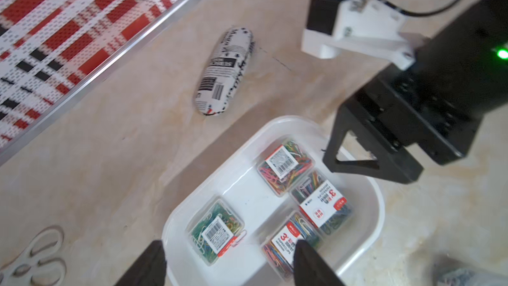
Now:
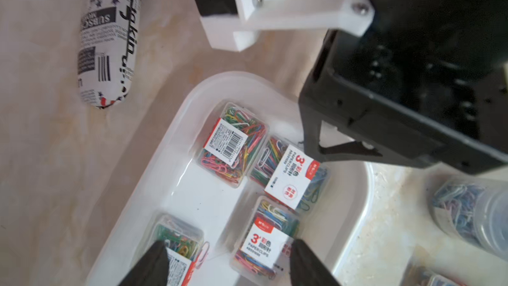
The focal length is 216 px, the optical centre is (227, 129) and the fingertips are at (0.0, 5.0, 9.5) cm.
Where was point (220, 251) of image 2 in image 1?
[253, 240]
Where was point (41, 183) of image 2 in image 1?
[148, 148]
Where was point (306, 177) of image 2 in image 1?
[334, 207]
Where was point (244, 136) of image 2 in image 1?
[295, 163]
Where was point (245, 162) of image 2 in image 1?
[290, 182]
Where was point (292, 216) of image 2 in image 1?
[316, 233]
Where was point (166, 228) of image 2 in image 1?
[221, 207]
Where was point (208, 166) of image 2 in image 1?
[263, 175]
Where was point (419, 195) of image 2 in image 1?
[427, 268]
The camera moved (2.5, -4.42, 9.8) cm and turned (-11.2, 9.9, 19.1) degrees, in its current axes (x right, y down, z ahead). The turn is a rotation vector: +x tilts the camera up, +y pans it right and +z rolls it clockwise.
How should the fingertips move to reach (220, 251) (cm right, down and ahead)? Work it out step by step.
Same point in image 1: (253, 240)
Lens distortion: small
With the camera's turn undone = (253, 240) rotated by (11.2, -9.9, -19.1) degrees = (241, 183)
Disparity in y = 183 - 251 = -68 px
Pixels from centre = 183 - 129 = 54 px
Depth = (focal length · move down - pixels from centre · move ahead) / disparity = (216 · (-4.42) - 54 · 9.8) / (-68) = (-954.72 - 529.2) / (-68) = -1483.92 / (-68) = 21.8 cm
Right of the camera ≈ -0.7 cm
Down from the camera ≈ 11.6 cm
From the fingertips = (right, down, depth) - fingertips = (-0.7, 11.6, 21.8) - (0.0, 5.0, 9.5) = (-0.7, 6.6, 12.3) cm
If I closed now, would that point be between the fingertips? no
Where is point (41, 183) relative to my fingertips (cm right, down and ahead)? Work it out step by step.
Same point in image 1: (148, 148)
Lens distortion: small
With the camera's turn undone = (148, 148) rotated by (11.2, -9.9, -19.1) degrees = (109, 139)
Disparity in x = 109 - 41 = 68 px
Pixels from centre = 109 - 227 = -118 px
Depth = (focal length · move right - pixels from centre · move ahead) / disparity = (216 · 2.5 - (-118) · 9.8) / 68 = (540 - (-1156.4)) / 68 = 1696.4 / 68 = 24.9 cm
Right of the camera ≈ -21.5 cm
Down from the camera ≈ 5.9 cm
From the fingertips = (right, down, depth) - fingertips = (-21.5, 5.9, 24.9) - (0.0, 5.0, 9.5) = (-21.5, 0.9, 15.4) cm
If I closed now, would that point be between the fingertips? no
